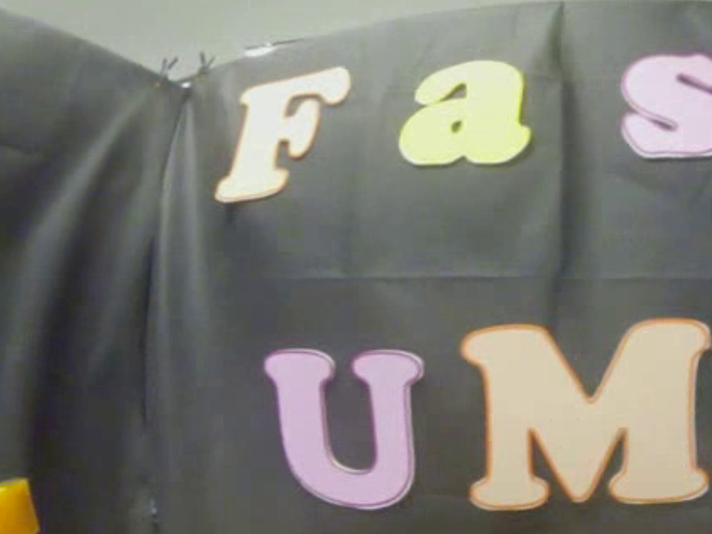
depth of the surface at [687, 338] 655 mm
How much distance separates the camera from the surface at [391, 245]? 883 mm
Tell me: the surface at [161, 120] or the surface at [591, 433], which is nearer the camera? the surface at [591, 433]
